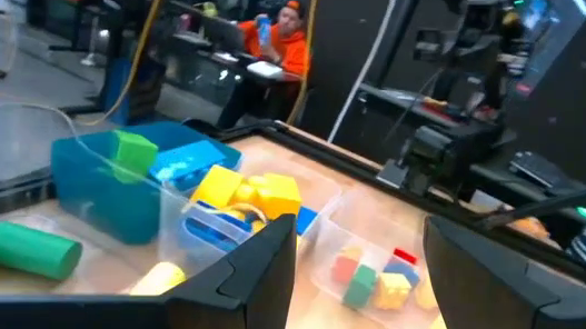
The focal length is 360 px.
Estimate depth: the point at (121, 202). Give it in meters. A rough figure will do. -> 0.35m.
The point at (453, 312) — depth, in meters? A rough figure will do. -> 0.08m.
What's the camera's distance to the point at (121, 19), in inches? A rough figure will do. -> 104in.
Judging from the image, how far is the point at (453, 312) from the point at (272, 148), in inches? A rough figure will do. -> 27in.
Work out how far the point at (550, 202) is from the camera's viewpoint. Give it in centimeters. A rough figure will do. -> 63cm.
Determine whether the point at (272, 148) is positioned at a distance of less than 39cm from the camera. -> No.
